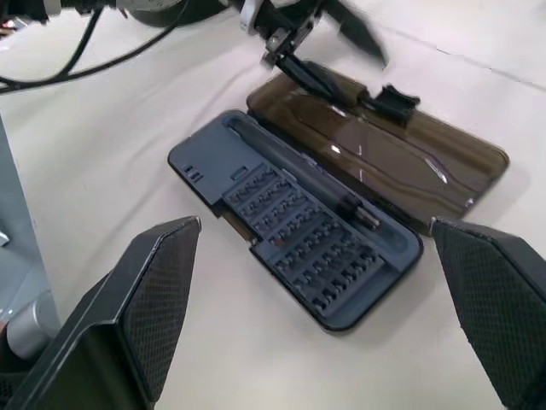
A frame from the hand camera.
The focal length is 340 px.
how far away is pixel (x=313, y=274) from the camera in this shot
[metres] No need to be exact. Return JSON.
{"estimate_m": 0.20}
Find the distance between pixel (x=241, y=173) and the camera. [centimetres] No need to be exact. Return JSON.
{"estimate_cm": 26}
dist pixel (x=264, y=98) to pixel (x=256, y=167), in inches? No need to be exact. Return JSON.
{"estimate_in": 3}
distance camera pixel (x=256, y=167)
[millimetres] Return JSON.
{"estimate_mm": 260}
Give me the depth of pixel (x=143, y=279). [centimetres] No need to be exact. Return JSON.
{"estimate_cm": 6}
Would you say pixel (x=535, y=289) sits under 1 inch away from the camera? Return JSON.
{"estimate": false}
